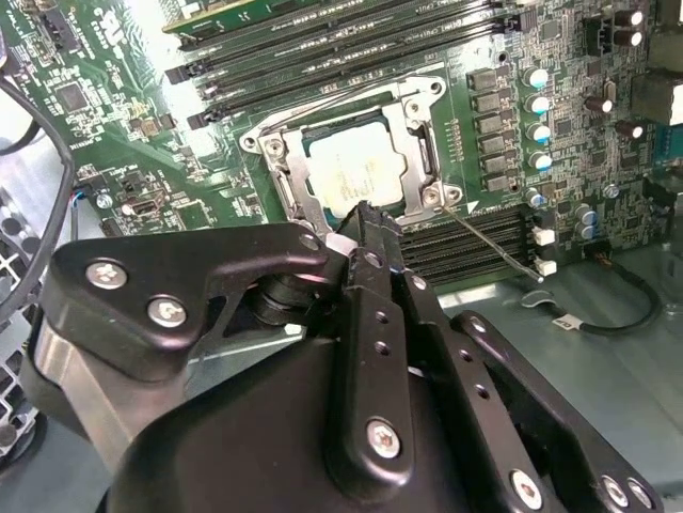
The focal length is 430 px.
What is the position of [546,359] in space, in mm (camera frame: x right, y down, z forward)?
(100, 50, 202)

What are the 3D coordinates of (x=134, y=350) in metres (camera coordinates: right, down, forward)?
(-0.031, 0.015, 0.065)

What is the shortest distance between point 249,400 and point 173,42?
0.537ft

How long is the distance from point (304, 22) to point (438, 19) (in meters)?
0.06

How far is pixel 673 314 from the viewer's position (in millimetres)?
196

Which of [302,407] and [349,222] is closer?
[302,407]

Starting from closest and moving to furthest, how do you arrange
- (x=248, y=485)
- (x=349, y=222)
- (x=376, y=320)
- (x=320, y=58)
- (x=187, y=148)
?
(x=248, y=485), (x=376, y=320), (x=349, y=222), (x=320, y=58), (x=187, y=148)

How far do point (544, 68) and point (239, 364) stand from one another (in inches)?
8.97

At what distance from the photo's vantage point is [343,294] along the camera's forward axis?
10.5 centimetres

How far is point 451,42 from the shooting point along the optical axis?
0.615 ft

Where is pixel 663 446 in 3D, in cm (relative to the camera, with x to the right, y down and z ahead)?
(11.9, 7.1, 15.4)

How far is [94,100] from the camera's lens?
0.20 meters

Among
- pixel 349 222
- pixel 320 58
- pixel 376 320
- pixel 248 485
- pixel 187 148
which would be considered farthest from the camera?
pixel 187 148

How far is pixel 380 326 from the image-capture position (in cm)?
8.9

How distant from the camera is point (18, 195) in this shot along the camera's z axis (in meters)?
0.24

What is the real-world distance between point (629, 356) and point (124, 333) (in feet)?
0.69

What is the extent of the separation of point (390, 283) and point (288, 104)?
0.12 m

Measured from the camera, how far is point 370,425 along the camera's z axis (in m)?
0.06

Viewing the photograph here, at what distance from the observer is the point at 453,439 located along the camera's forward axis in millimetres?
76

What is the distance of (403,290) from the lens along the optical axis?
0.12 m

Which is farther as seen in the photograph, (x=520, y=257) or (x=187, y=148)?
(x=520, y=257)

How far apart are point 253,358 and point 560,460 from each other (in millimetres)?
200
